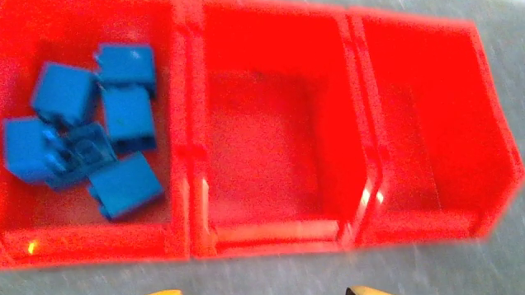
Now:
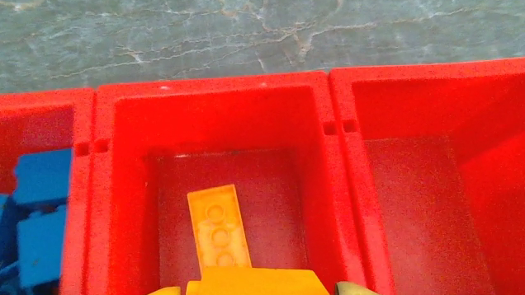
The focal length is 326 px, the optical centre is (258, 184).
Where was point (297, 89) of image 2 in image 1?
[327, 19]
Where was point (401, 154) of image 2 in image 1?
[380, 94]
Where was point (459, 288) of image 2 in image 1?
[413, 186]
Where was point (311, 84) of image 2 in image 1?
[335, 16]
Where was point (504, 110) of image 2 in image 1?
[452, 60]
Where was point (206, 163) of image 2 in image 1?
[239, 80]
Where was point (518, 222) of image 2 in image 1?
[455, 136]
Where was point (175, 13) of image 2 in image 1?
out of view
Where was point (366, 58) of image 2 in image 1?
hidden
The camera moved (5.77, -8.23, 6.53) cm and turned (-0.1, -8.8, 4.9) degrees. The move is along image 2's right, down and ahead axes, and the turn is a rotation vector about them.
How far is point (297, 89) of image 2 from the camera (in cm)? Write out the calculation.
Same point in image 1: (327, 19)
Lens distortion: small
Corrected for the turn = (327, 19) rotated by (0.1, 8.8, -4.9) degrees = (366, 4)
Disparity in y = 4 - 89 = -85 px
Pixels from centre = 4 - 184 = -180 px
Depth = (focal length × move down - pixels from centre × move ahead) / disparity = (326 × (-8.23) - (-180) × 6.53) / (-85) = (-2682.98 - (-1175.4)) / (-85) = -1507.58 / (-85) = 17.7 cm
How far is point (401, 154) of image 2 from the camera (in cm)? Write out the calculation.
Same point in image 1: (380, 94)
Lens distortion: small
Corrected for the turn = (380, 94) rotated by (0.1, 8.8, -4.9) degrees = (432, 74)
Disparity in y = 74 - 154 = -80 px
Pixels from centre = 74 - 184 = -110 px
Depth = (focal length × move down - pixels from centre × move ahead) / disparity = (326 × (-8.23) - (-110) × 6.53) / (-80) = (-2682.98 - (-718.3)) / (-80) = -1964.68 / (-80) = 24.6 cm
